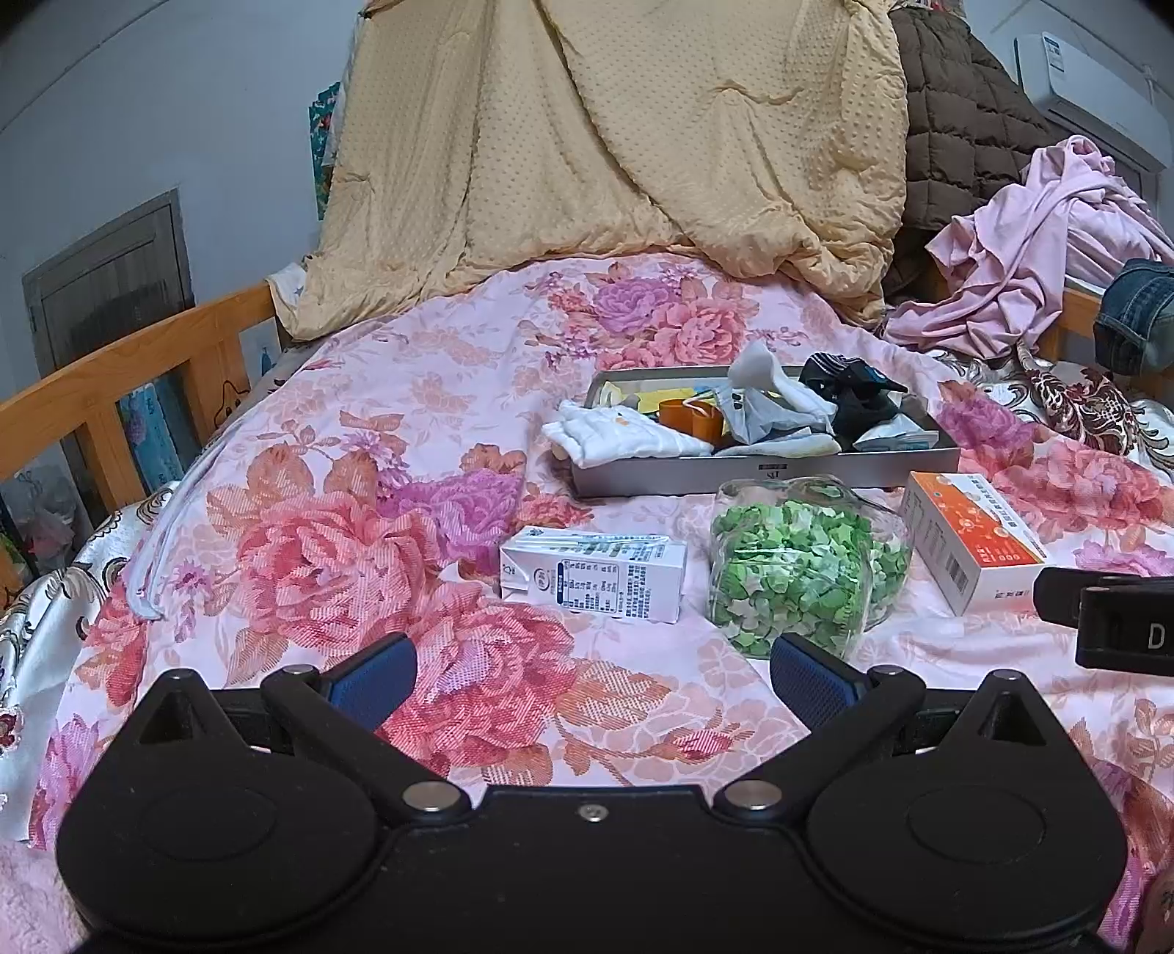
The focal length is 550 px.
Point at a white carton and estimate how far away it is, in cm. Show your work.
Position in the image: (613, 574)
Endpoints: (500, 561), (683, 581)
Size in the image = √((683 - 500)² + (581 - 561)²) = 184 px
True size ≈ 11.3 cm
Distance from the camera = focal length · true size / size in the image = 550 · 11.3 / 184 = 33.8 cm
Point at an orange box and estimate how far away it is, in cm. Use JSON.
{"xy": [980, 551], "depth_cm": 30.0}
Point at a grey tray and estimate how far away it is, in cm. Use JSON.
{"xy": [642, 475], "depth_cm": 45.2}
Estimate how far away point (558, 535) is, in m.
0.36
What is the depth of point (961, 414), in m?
0.49
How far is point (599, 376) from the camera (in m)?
0.65
